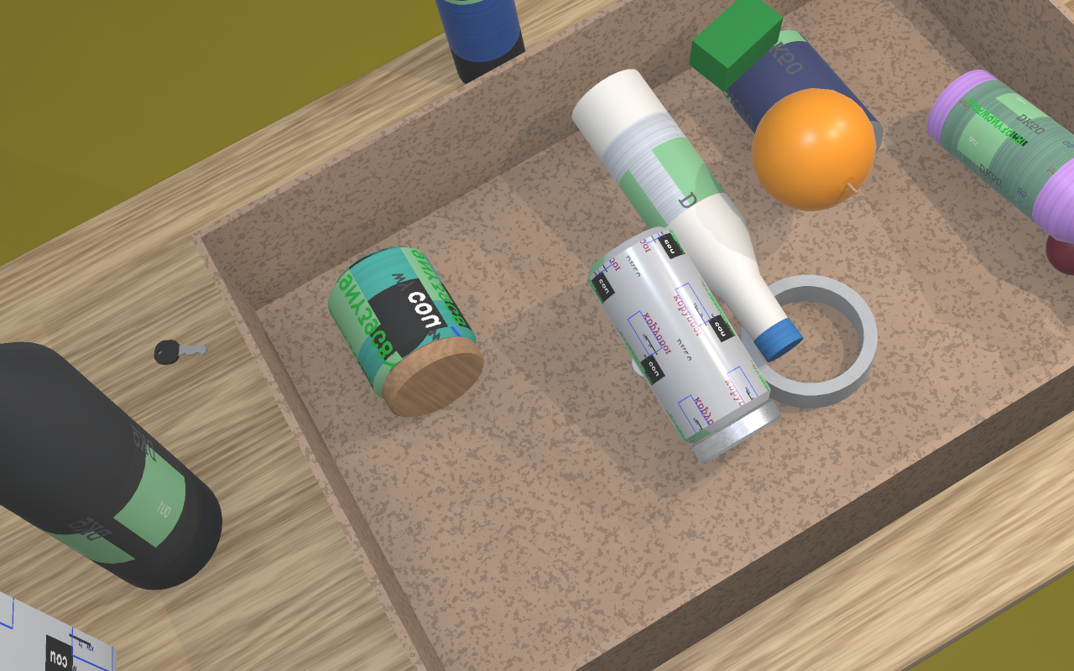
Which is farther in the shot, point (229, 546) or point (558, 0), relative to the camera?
point (558, 0)

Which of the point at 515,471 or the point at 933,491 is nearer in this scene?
the point at 933,491

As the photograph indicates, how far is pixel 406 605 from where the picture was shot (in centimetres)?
85.4

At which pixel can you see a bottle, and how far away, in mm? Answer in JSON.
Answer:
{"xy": [682, 200], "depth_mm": 900}

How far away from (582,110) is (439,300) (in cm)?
17.4

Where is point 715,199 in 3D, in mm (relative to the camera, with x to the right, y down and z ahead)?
(125, -96, 903)

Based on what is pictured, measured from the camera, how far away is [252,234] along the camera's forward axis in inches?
36.60

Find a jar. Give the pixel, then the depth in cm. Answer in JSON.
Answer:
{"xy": [682, 342], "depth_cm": 84.9}

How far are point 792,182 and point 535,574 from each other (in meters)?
0.318

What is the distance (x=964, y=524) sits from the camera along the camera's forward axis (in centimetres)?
86.6

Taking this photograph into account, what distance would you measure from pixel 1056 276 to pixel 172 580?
669 mm

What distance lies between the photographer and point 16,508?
0.754 m

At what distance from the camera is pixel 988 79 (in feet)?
3.030

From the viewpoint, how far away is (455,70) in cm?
108.6

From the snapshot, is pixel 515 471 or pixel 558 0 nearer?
pixel 515 471

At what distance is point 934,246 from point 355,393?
0.444 meters

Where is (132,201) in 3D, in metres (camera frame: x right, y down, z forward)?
(-0.336, -0.111, 1.072)

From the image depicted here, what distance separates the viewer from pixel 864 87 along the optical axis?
1.020 meters

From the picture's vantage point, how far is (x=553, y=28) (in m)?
1.090
